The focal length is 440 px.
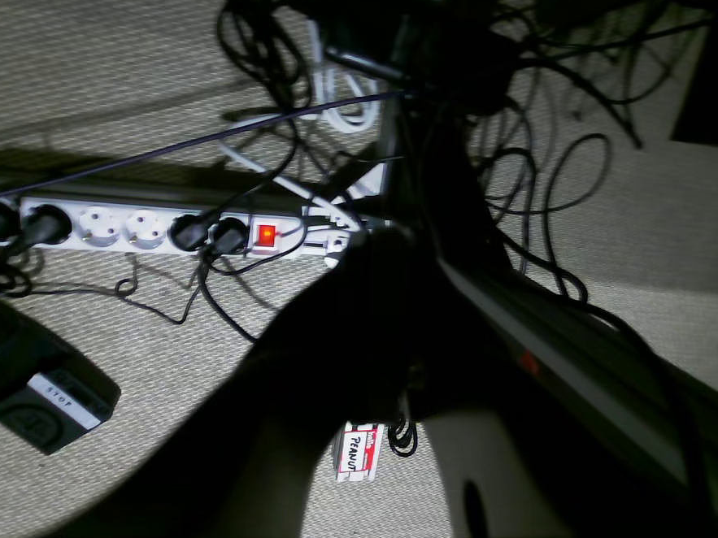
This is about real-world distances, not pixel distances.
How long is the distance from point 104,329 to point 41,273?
4.02 inches

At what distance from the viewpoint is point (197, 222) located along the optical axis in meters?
0.510

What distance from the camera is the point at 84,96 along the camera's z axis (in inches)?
19.64

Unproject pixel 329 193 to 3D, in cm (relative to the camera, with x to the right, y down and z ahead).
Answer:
(-3.6, -9.6, 56.2)

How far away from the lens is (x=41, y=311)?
0.590m

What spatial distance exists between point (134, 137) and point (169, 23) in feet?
0.426

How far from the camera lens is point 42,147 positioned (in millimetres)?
512

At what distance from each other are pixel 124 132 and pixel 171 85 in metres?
0.076

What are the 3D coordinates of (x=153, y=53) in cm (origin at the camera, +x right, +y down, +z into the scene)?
(-22.3, -23.5, 49.4)

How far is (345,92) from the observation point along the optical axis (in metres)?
0.516

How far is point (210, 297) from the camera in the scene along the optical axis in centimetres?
61.3

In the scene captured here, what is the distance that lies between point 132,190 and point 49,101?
12.3 cm

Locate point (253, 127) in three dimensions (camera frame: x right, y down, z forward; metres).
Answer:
(-0.124, -0.167, 0.533)

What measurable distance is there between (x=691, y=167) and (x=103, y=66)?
817 mm

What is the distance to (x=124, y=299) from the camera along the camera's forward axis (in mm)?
599

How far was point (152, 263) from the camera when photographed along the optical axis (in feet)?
1.921

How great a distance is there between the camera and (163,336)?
0.628m

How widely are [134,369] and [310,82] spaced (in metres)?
0.459
